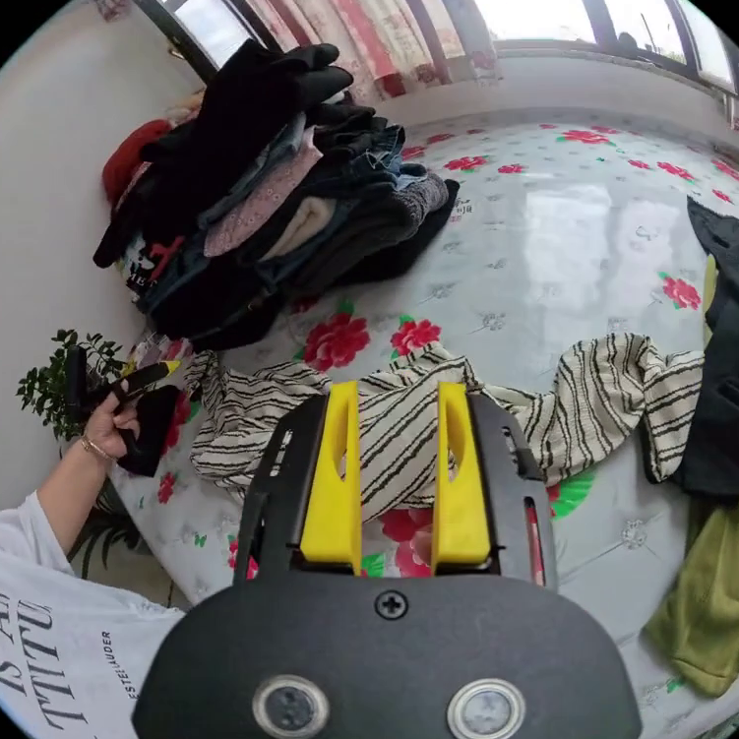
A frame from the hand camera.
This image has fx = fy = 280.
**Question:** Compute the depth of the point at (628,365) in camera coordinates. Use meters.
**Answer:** 0.251 m

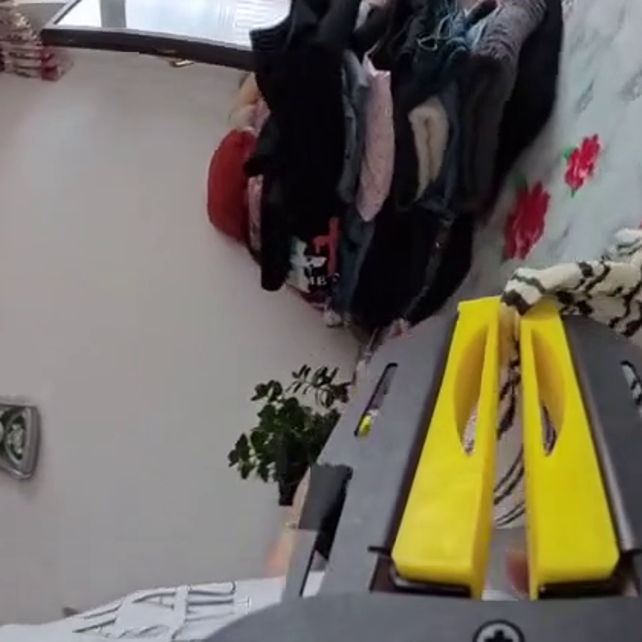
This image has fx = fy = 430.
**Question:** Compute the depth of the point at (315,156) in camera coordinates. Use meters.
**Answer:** 0.716 m

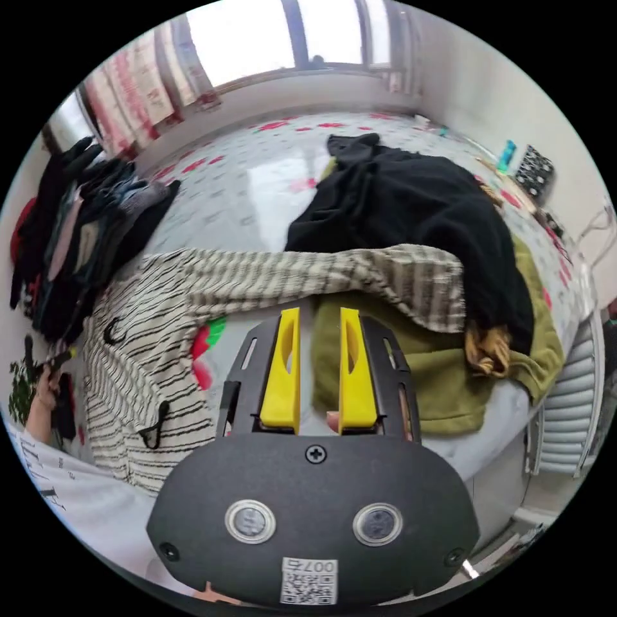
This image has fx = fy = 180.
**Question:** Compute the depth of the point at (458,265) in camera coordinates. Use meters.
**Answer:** 0.179 m

